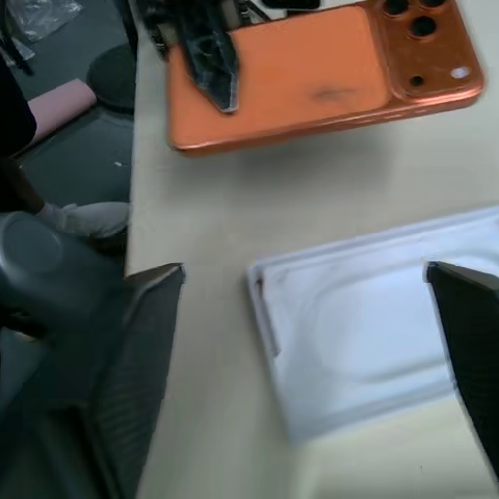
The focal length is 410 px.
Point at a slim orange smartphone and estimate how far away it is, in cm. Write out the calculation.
Position in the image: (373, 61)
Endpoints: (168, 99), (470, 43)
Size in pixels = √((470 - 168)² + (99 - 43)²) = 307 px
Physical size ≈ 13.3 cm
Distance from the camera = focal length × physical size / size in pixels = 410 × 13.3 / 307 = 17.8 cm
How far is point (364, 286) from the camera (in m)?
0.236
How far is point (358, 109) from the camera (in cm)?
17.1
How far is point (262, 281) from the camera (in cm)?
24.1
